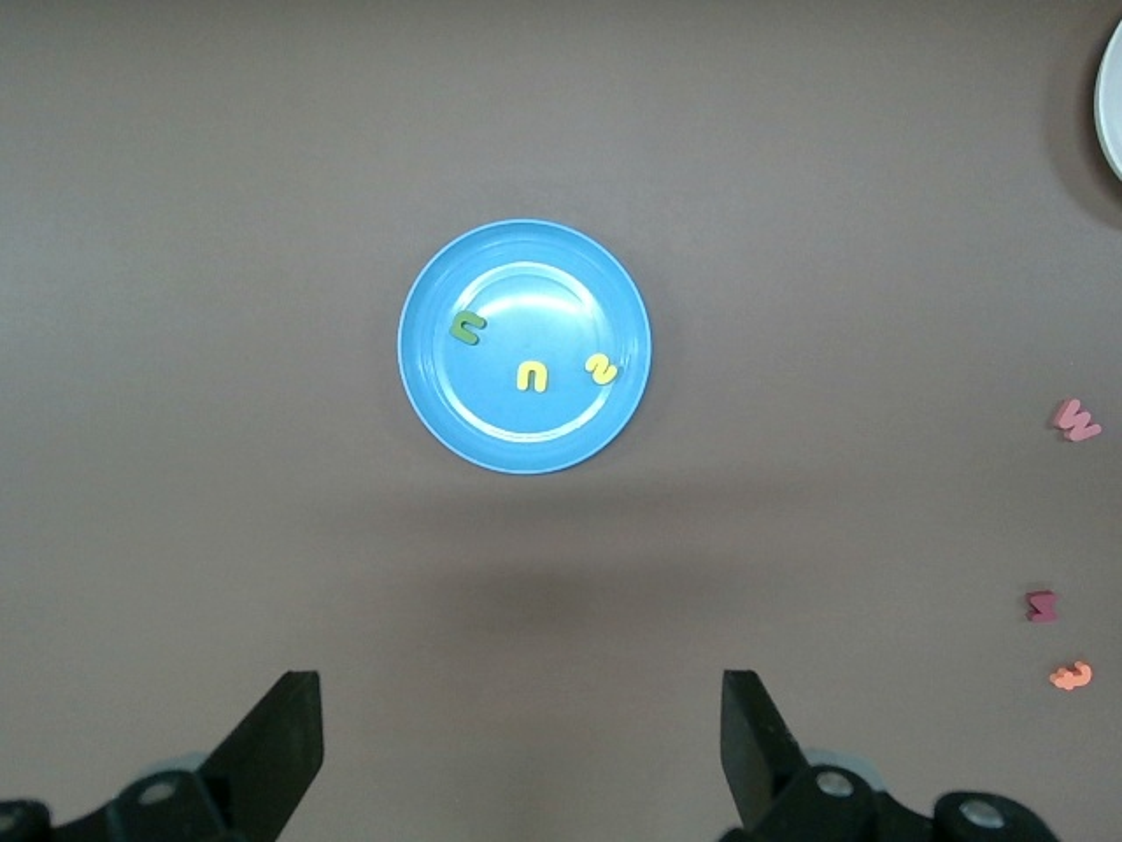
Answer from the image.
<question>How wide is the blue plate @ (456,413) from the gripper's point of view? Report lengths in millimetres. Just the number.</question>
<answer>201</answer>
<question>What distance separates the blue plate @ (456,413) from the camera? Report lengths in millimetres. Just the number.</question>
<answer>550</answer>
